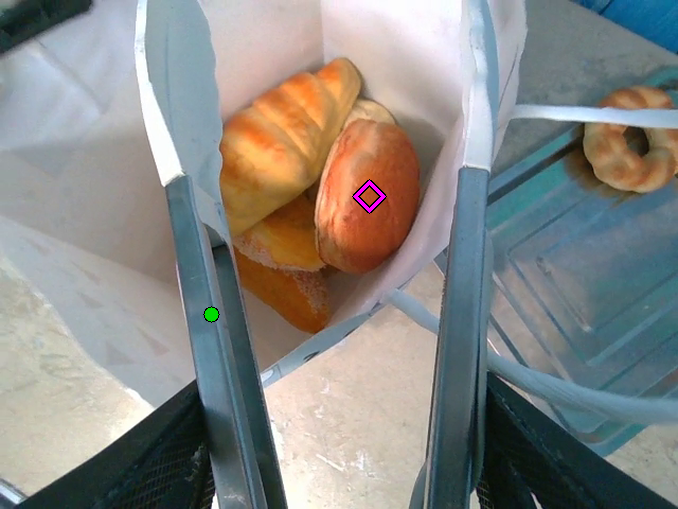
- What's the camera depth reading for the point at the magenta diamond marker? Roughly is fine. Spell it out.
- Twenty-three centimetres.
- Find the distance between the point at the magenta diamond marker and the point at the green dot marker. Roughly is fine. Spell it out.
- Sixteen centimetres.
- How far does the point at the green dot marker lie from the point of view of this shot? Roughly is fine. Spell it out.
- Eight centimetres.
